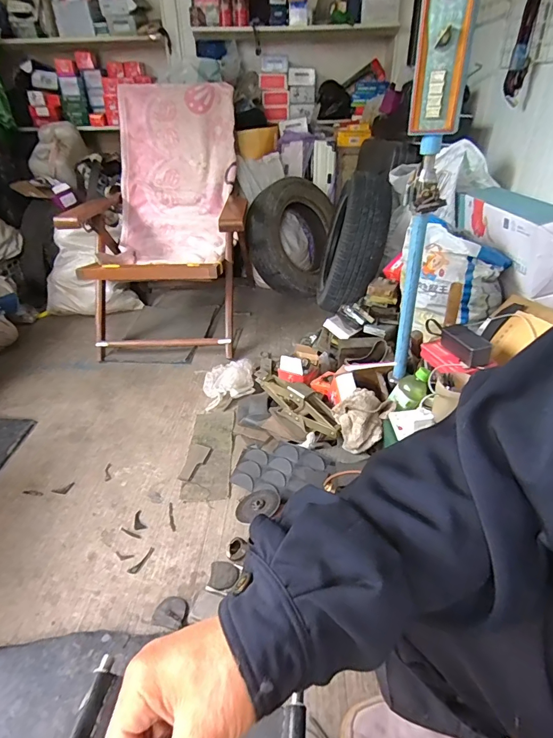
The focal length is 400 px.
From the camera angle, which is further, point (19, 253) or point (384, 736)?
point (19, 253)

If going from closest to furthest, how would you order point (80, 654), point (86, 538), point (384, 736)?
point (384, 736) → point (80, 654) → point (86, 538)

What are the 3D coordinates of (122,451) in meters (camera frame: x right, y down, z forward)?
(-0.403, 0.217, 1.061)

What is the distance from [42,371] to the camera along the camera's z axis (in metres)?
1.376

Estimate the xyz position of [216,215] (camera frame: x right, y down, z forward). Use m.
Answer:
(-0.235, -0.596, 1.570)

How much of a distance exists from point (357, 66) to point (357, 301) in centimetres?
123.5

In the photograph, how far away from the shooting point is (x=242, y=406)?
118.4 centimetres

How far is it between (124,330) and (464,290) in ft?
4.224

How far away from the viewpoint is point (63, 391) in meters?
1.275

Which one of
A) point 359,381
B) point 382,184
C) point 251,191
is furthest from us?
point 251,191

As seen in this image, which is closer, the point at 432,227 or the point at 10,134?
the point at 432,227

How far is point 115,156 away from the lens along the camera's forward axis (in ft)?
5.290

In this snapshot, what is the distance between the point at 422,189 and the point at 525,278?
46.2 cm

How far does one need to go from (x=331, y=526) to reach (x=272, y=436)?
794mm

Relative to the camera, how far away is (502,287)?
3.900 ft

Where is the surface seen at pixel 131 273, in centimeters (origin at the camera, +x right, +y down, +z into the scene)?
(-44.6, -29.3, 124.9)

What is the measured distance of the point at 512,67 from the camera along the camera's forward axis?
3.765 feet

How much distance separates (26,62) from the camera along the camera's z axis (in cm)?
159.8

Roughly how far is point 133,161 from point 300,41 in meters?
0.940

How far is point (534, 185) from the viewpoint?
4.227 feet

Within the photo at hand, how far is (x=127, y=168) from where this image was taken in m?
1.461

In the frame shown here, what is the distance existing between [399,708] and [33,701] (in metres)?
0.528

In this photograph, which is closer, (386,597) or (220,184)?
(386,597)
